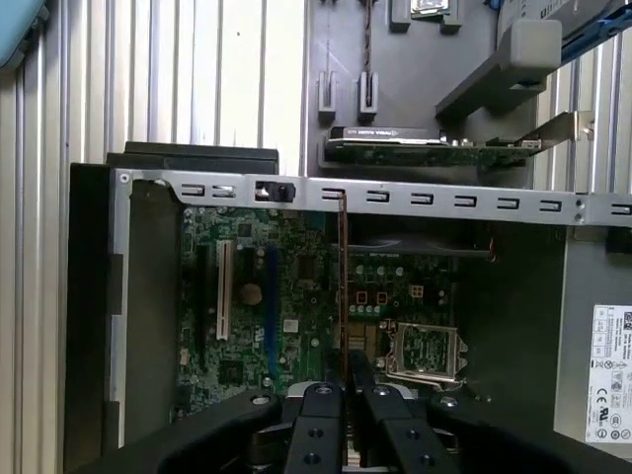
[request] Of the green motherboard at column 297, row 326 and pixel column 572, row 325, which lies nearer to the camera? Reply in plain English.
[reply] Pixel column 572, row 325 is closer.
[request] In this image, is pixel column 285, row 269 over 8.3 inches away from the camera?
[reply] yes
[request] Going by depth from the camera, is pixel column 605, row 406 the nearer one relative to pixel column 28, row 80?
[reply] yes
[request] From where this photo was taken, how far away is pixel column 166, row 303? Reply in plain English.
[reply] It's about 12.6 inches away.
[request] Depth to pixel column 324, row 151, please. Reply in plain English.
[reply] Around 12.3 inches.
